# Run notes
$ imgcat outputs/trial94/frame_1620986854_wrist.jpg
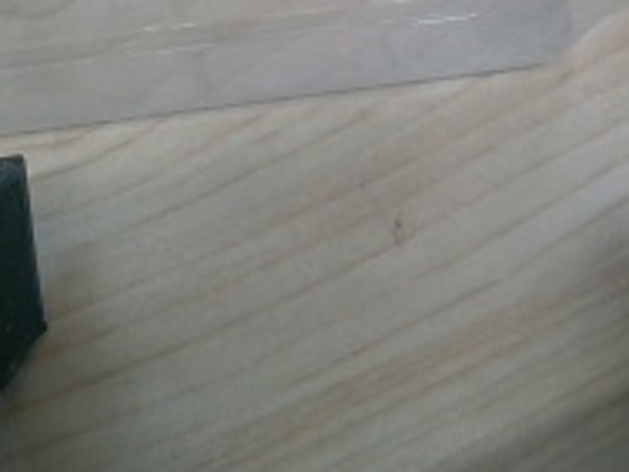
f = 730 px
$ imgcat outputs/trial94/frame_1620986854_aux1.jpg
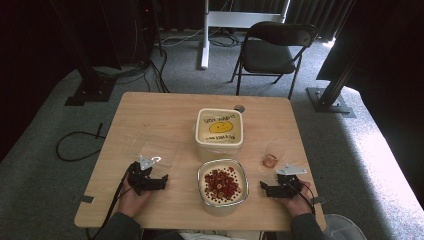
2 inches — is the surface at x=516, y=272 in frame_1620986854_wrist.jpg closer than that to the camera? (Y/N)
N
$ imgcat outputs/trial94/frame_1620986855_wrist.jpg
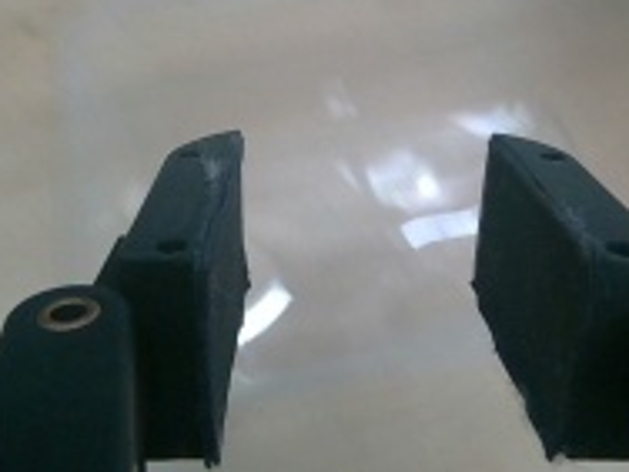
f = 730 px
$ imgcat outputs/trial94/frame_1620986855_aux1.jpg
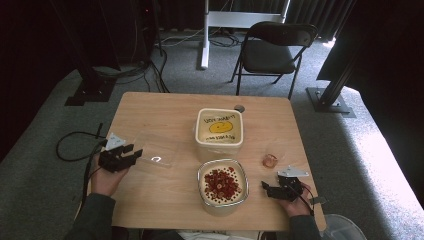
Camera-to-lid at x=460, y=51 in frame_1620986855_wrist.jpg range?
It's about 10 inches away.
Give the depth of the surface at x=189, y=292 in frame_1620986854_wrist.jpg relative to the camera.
About 4 inches.
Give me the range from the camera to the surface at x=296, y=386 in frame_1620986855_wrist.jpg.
I'd say 8 inches.
